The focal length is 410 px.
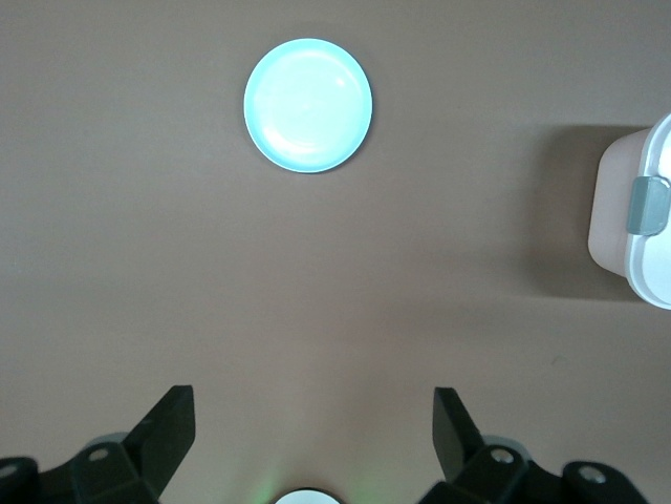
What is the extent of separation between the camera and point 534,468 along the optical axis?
0.346ft

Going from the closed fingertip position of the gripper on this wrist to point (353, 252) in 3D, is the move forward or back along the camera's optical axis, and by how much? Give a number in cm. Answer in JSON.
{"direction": "forward", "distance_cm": 46.7}

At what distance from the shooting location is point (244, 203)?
626 millimetres

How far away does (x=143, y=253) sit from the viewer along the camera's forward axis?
0.646 metres

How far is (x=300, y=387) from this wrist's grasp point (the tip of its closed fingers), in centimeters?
53.3

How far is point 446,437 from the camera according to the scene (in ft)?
0.436

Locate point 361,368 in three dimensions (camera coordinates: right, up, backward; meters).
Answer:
(0.036, -0.181, -0.662)

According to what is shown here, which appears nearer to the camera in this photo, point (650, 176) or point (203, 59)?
point (650, 176)

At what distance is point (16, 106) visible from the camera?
0.617 m

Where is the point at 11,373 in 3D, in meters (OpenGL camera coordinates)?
(-0.561, -0.200, -0.690)

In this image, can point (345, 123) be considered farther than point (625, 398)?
No

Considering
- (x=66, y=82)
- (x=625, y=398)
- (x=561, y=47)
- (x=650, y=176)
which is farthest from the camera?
(x=625, y=398)

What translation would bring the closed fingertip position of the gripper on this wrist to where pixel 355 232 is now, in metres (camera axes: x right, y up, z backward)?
(0.037, 0.099, -0.462)

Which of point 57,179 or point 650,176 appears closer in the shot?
point 650,176

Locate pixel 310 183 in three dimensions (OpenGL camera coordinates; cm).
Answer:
(-4.2, 11.1, -61.6)

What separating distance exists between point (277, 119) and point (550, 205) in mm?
427

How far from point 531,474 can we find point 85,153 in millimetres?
716

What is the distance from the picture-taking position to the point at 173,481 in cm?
71.2

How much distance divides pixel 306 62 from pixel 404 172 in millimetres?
212

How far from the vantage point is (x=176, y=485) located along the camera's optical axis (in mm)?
713

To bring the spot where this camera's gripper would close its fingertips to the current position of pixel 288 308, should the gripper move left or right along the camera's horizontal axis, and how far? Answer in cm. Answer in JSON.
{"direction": "left", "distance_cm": 6.9}

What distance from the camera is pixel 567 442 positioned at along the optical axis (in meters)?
0.668

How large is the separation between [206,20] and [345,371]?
0.573 m

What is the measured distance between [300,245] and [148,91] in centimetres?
32.3

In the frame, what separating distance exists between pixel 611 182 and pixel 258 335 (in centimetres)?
55.9

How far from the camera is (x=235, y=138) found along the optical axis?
611 mm

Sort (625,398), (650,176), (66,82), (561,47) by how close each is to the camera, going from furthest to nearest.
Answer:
(625,398) > (66,82) > (561,47) > (650,176)
